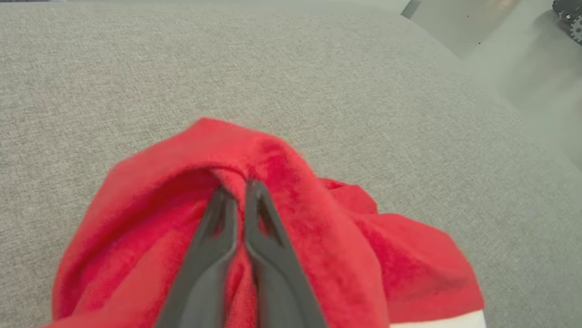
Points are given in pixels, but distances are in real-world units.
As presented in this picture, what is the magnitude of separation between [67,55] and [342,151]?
20.2 cm

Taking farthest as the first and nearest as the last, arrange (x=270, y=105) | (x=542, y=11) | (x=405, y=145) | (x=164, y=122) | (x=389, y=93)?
(x=542, y=11) → (x=389, y=93) → (x=405, y=145) → (x=270, y=105) → (x=164, y=122)

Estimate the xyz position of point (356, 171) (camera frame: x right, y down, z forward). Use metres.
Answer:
(0.045, 0.005, 0.267)

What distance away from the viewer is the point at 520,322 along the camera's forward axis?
0.845 ft

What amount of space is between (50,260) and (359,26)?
0.42 m

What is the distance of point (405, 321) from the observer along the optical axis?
14.4 centimetres

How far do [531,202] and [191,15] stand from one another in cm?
35.2

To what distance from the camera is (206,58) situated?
0.28m

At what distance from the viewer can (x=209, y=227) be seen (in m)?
0.08

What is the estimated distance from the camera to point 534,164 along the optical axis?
1.359 feet

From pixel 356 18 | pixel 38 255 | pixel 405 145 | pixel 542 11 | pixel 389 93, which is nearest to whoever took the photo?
pixel 38 255

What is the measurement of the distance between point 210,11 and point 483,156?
0.29 meters

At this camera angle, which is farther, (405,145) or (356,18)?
(356,18)

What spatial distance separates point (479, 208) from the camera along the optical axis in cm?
31.1

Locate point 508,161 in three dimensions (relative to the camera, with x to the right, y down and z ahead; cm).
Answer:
(20.7, -0.2, 38.5)

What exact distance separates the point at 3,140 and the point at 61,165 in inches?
1.29

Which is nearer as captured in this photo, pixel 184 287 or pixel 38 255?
pixel 184 287

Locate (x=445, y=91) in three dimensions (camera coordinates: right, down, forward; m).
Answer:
(0.166, -0.078, 0.427)

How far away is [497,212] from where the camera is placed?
320 millimetres

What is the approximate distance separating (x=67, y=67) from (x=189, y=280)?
0.21m

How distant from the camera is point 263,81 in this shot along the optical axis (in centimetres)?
28.8

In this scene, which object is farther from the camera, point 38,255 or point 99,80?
point 99,80

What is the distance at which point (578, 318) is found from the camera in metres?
0.29
